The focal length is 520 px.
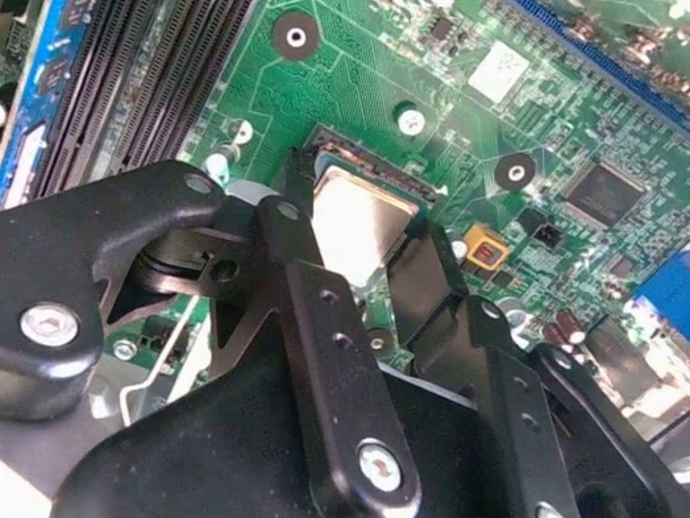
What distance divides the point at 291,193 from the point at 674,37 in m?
0.079

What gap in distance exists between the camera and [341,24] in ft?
0.427

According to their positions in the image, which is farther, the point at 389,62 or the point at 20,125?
the point at 389,62

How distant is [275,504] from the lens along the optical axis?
0.061 m

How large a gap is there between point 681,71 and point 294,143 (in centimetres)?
9.0

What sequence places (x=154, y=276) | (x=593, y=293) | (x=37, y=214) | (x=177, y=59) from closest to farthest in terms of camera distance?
(x=37, y=214) < (x=154, y=276) < (x=177, y=59) < (x=593, y=293)

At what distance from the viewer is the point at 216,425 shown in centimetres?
6.6

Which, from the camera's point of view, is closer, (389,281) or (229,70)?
(229,70)

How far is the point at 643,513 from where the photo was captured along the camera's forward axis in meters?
0.096

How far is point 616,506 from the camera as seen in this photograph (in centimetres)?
10.0

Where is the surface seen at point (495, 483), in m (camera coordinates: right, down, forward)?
(0.022, 0.033, 0.079)

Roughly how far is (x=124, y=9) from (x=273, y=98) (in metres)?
0.041

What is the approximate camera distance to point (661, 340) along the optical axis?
195mm

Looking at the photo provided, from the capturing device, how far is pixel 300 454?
0.068 m

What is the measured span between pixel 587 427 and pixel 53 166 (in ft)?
0.477

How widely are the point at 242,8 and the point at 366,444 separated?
4.04 inches

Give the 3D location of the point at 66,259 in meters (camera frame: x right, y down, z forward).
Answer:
(-0.041, 0.000, 0.074)

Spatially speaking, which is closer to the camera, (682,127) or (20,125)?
(20,125)

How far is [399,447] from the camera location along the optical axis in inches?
2.75

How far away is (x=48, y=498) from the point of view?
5.7 cm

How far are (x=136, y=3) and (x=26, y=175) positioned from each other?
0.051m

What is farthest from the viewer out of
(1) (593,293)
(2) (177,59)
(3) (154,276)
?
(1) (593,293)

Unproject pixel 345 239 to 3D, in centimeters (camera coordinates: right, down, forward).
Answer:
(0.0, -0.6, 15.6)
